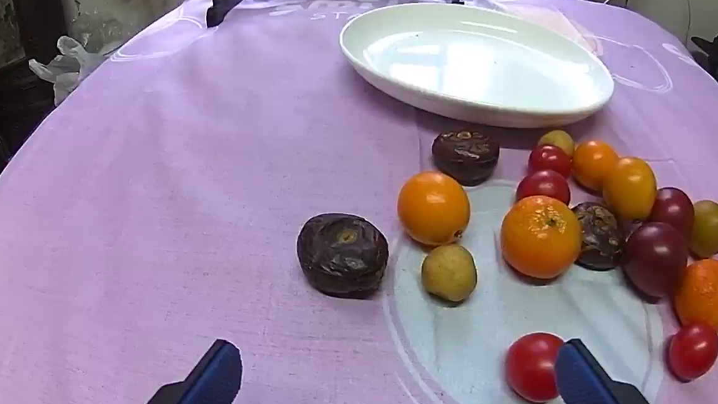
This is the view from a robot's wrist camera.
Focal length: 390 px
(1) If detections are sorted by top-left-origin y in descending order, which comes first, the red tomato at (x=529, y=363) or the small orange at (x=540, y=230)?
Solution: the red tomato
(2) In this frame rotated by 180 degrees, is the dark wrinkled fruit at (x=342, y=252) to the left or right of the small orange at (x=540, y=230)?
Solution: right
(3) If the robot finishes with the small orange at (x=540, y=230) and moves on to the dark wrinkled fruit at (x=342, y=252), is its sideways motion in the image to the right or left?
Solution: left
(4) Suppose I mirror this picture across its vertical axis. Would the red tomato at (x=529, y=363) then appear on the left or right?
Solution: left
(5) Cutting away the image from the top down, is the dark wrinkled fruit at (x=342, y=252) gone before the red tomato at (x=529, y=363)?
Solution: yes
